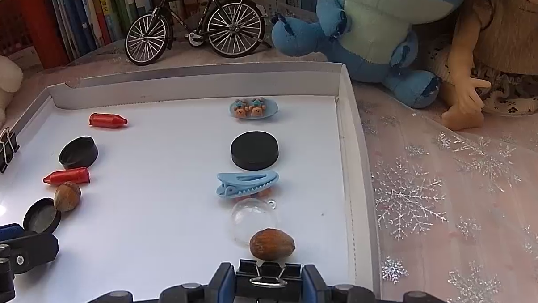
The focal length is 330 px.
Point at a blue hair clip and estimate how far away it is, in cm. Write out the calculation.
Pixel: (234, 183)
Edge pixels: (220, 185), (275, 182)
Apparent size = sqrt((275 - 220)^2 + (185 - 182)^2) = 55 px
True size ≈ 3.5 cm
Distance from the camera = focal length * true size / apparent size = 330 * 3.5 / 55 = 21.0 cm
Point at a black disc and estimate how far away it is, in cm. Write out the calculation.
Pixel: (254, 151)
Edge pixels: (231, 152), (278, 149)
Apparent size = sqrt((278 - 231)^2 + (152 - 149)^2) = 47 px
True size ≈ 3.3 cm
Distance from the camera = focal length * true size / apparent size = 330 * 3.3 / 47 = 23.2 cm
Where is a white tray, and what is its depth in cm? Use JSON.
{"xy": [150, 226], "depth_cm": 20.4}
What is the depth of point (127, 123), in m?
0.27
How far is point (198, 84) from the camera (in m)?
0.28
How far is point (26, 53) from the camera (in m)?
0.36
